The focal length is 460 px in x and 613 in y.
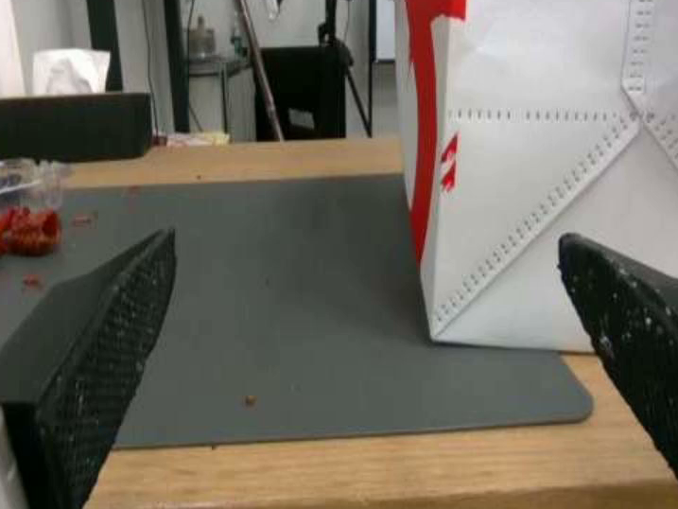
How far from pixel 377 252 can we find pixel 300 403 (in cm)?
17.1

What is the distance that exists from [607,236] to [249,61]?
8.039 ft

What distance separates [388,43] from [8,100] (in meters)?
2.05

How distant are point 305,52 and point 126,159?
1.93 meters

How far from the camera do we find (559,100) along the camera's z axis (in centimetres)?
22.1

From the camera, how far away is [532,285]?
0.793 feet

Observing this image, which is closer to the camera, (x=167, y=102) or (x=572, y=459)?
(x=572, y=459)

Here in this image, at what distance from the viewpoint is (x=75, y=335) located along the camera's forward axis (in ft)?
0.26

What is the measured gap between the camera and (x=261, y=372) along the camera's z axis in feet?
0.80

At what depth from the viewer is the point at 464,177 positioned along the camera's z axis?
0.23 meters

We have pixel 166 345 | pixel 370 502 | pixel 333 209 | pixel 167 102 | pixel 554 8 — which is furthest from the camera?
pixel 167 102

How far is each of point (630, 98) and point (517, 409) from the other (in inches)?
4.86

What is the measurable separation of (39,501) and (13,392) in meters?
0.01

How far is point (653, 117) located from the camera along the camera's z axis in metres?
0.22

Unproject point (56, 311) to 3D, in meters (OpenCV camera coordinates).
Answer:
(-0.053, 0.008, 0.085)

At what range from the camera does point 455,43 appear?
0.708ft

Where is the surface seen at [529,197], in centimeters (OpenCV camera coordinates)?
(9.5, -2.2, 23.2)

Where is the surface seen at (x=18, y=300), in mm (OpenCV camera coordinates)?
(-226, 24, 316)

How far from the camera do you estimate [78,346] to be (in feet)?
0.25

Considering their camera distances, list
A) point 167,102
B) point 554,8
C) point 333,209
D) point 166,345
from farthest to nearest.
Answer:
point 167,102 > point 333,209 > point 166,345 > point 554,8

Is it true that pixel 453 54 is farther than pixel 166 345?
No

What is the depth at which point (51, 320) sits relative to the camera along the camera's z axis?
0.08 m

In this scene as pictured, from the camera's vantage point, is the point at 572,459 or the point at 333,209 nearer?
the point at 572,459
